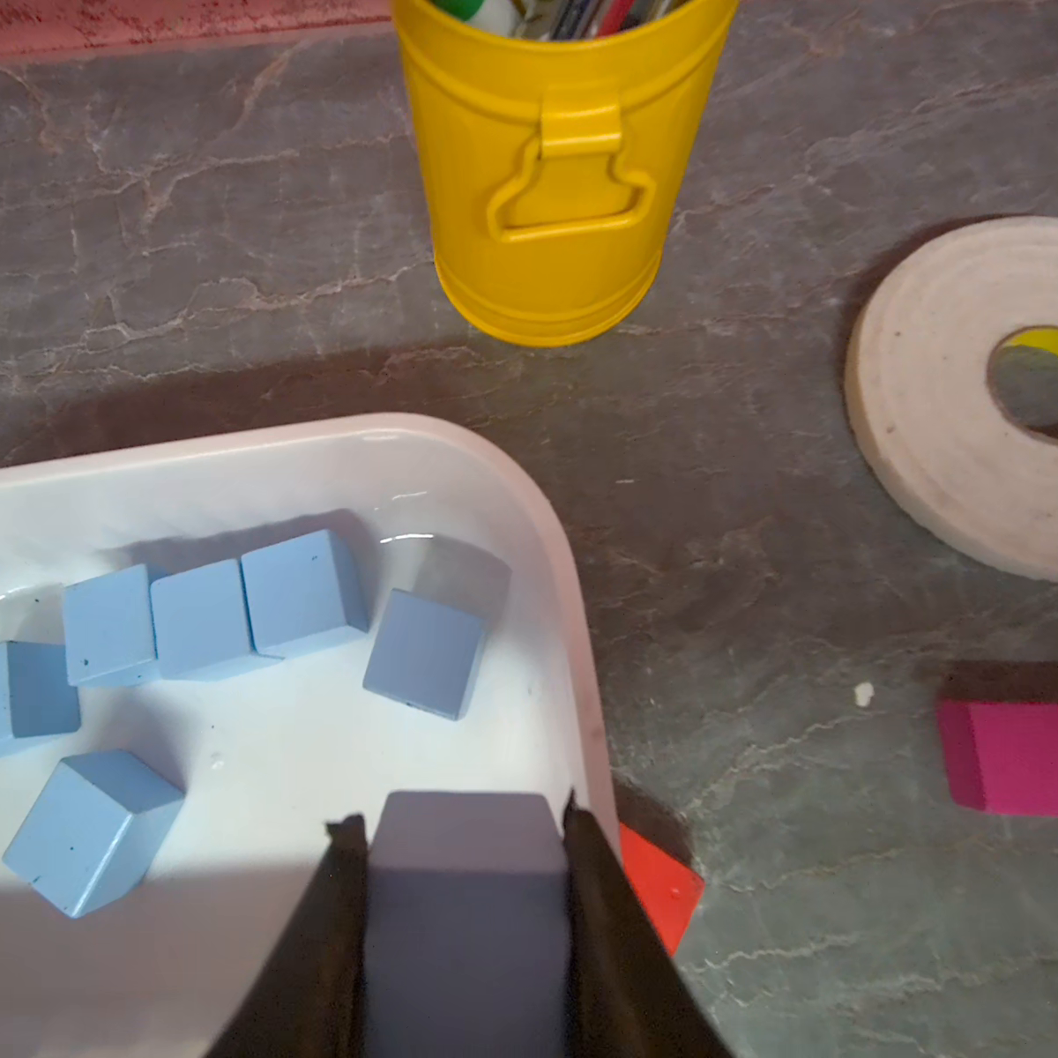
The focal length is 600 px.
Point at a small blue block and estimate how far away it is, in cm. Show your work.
Pixel: (97, 824)
Edges: (38, 798), (150, 865)
Apparent span = √((150 − 38)² + (865 − 798)²) = 131 px
Real span ≈ 3.9 cm
Depth = focal length × real span / apparent span = 600 × 3.9 / 131 = 17.9 cm
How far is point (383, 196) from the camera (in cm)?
25.8
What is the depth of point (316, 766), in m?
0.198
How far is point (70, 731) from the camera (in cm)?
20.5
